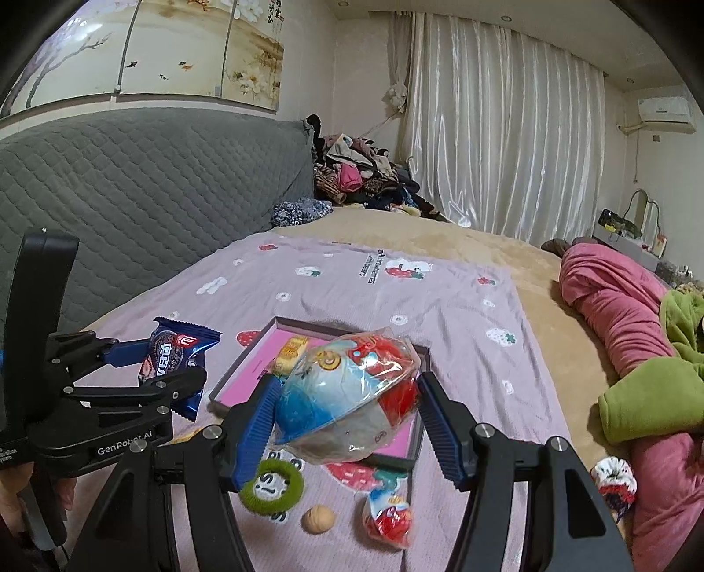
Compute the depth of the walnut near (318, 519) in camera coordinates.
=> 213 millimeters
How far into the scene is the spot at pixel (330, 163), counting from the camera?
=> 1741 millimeters
Relative to the camera, is the box near (238, 374) nearer than the strawberry sheet near (440, 308)?
=> yes
Out of the grey headboard near (154, 198) and the small wrapped toy near (390, 515), which one is the farther away?
=> the grey headboard
How far apart, point to point, are the grey headboard near (154, 198) and the strawberry sheet near (440, 308)?
=> 892 millimeters
From this vantage point, how far off is the spot at pixel (318, 99)?
=> 1897 millimeters
How far does the box near (238, 374) sit from the spot at pixel (461, 275)?
=> 699 millimeters
